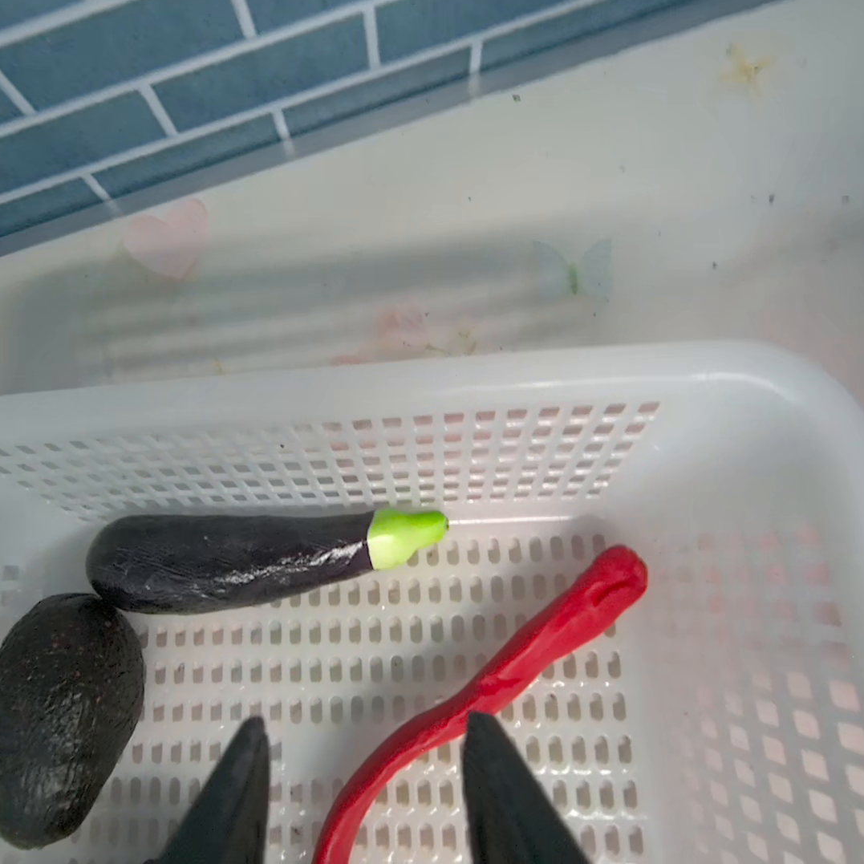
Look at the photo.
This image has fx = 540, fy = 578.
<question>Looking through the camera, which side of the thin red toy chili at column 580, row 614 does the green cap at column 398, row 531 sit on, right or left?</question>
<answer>left</answer>
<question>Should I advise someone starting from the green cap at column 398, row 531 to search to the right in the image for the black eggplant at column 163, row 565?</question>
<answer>no</answer>
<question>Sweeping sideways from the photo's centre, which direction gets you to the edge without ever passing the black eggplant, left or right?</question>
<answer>right</answer>
